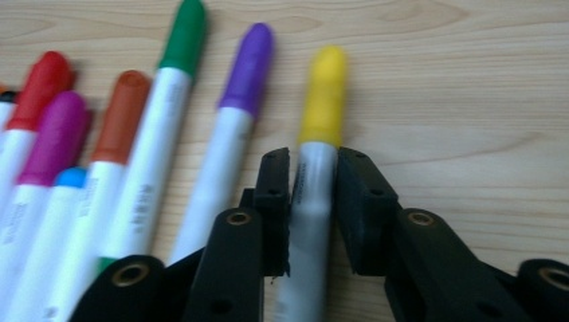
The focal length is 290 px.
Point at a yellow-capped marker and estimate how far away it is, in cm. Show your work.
Position in the image: (321, 129)
Edge pixels: (307, 93), (343, 97)
Size in pixels = √((343 − 307)² + (97 − 93)²) = 36 px
Real size ≈ 1.2 cm
Distance from the camera = focal length × real size / size in pixels = 290 × 1.2 / 36 = 9.7 cm
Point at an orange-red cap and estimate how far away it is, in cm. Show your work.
Position in the image: (124, 113)
Edge pixels: (107, 113), (137, 123)
Size in pixels = √((137 − 107)² + (123 − 113)²) = 32 px
Real size ≈ 1.4 cm
Distance from the camera = focal length × real size / size in pixels = 290 × 1.4 / 32 = 12.7 cm
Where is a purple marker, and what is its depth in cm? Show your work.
Position in the image: (212, 195)
Edge pixels: (211, 141), (243, 151)
Size in pixels = √((243 − 211)² + (151 − 141)²) = 34 px
Real size ≈ 1.3 cm
Distance from the camera = focal length × real size / size in pixels = 290 × 1.3 / 34 = 11.1 cm
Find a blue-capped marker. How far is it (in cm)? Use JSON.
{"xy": [50, 247], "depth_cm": 10.9}
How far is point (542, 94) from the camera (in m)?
0.115
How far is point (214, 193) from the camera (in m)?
0.111
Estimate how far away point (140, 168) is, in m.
0.117
